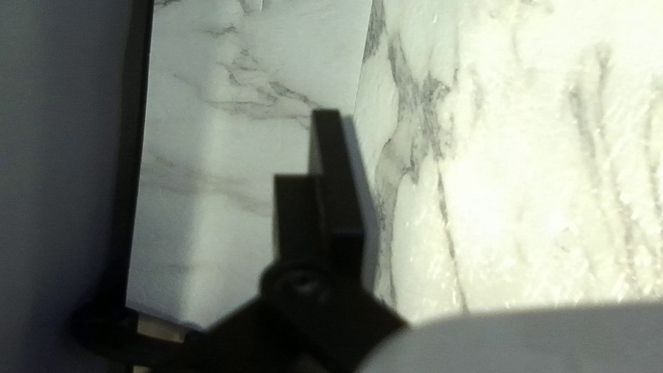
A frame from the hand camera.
Point x=39, y=275 sits twenty-one inches from the camera.
The depth of point x=171, y=49 is twenty-one inches.
Point x=452, y=88 has a depth from the camera of nineteen inches.
A straight line from point x=157, y=32 to point x=473, y=102 would be nine inches long.
Looking at point x=485, y=344 and point x=179, y=46, the one further back is point x=179, y=46.
The camera depth at point x=157, y=32 is twenty-one inches.
